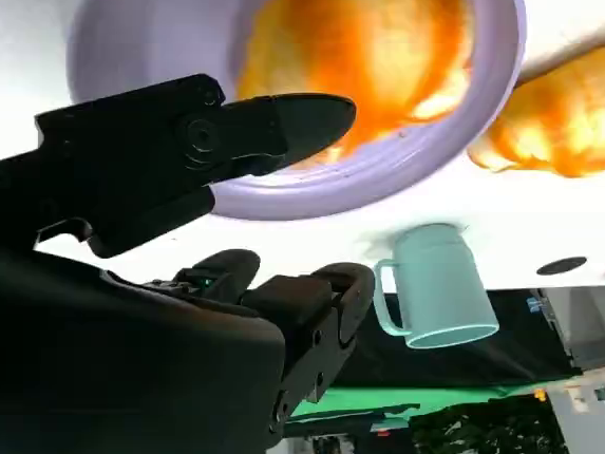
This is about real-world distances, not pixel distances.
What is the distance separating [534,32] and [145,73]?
18.4 centimetres

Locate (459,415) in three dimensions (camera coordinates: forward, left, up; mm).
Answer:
(3699, -1411, -1699)

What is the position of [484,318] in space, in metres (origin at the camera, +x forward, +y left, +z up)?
(0.332, -0.145, -0.073)

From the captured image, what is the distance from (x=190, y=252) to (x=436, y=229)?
0.717 feet

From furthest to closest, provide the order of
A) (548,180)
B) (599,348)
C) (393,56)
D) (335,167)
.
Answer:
(599,348) → (548,180) → (335,167) → (393,56)

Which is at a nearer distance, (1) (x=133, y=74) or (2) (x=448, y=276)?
(1) (x=133, y=74)

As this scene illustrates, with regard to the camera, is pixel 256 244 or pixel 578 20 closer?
pixel 578 20

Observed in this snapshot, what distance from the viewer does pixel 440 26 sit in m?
0.150

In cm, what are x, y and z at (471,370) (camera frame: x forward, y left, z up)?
(85.6, -34.9, -29.7)

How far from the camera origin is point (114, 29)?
0.167 meters

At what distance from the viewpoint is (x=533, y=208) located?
0.368m

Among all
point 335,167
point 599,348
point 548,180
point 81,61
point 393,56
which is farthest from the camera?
point 599,348

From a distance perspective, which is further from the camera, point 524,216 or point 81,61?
point 524,216

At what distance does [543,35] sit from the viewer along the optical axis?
20.2 centimetres

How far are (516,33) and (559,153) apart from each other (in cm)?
8.9

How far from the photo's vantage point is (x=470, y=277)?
13.83 inches

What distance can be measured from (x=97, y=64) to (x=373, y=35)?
0.396 feet

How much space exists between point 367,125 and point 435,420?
4.150 meters

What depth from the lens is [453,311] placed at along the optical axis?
13.06 inches

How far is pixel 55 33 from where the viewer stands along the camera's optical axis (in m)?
0.166

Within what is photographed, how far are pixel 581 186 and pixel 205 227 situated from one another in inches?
12.15

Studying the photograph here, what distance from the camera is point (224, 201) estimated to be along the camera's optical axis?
25.8cm

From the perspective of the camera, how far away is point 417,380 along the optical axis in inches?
31.89
